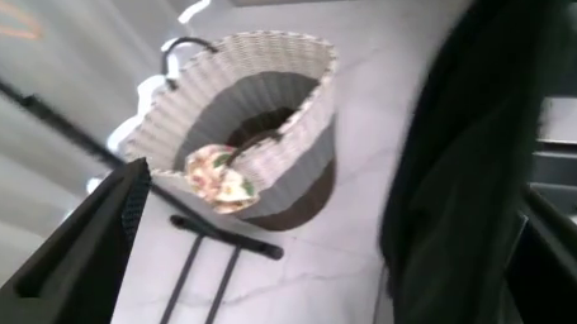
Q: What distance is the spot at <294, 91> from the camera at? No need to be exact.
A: ~1.16 meters
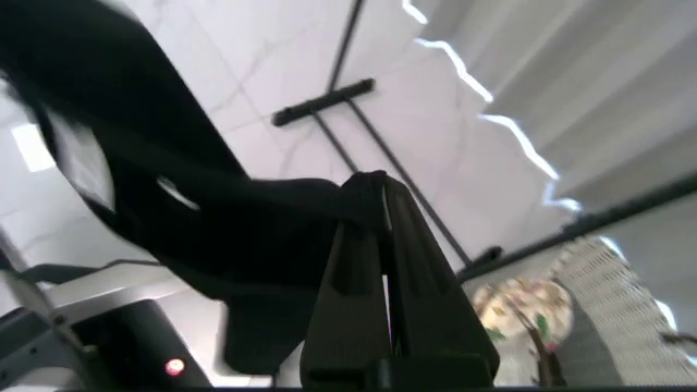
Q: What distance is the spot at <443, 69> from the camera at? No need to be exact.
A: ~1.43 meters
